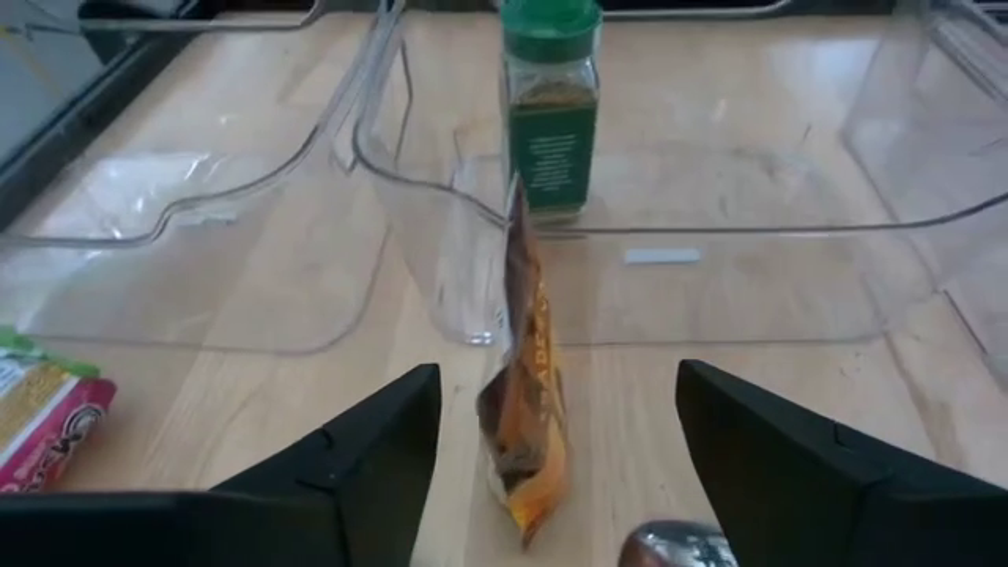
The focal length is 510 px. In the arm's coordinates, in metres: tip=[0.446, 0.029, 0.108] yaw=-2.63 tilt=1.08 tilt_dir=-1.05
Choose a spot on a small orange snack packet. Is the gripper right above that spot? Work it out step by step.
Small orange snack packet: at (520, 413)
Spot straight below the gripper: (550, 433)
Offset right in the image ≈ -0.007 m
Offset up in the image ≈ -0.005 m (measured in the arm's xy plane; from this camera angle, the point appears above the landing spot)
Image right, in the arm's axes = (cos(yaw), sin(yaw)) = (cos(-2.63), sin(-2.63)) = (-0.872, -0.490)
Image up, in the arm's axes = (-sin(yaw), cos(yaw)) = (0.490, -0.872)
Move = offset right × image right + offset up × image up = -0.007 × (-0.872, -0.490) + (-0.005) × (0.490, -0.872) = (0.004, 0.008) m
New position = tip + move = (0.446, 0.029) + (0.004, 0.008) = (0.450, 0.037) m
Length of the move = √(0.004² + 0.008²) = 0.009 m
Lined up (within 0.02 m)? 0.009 < 0.02, so yes
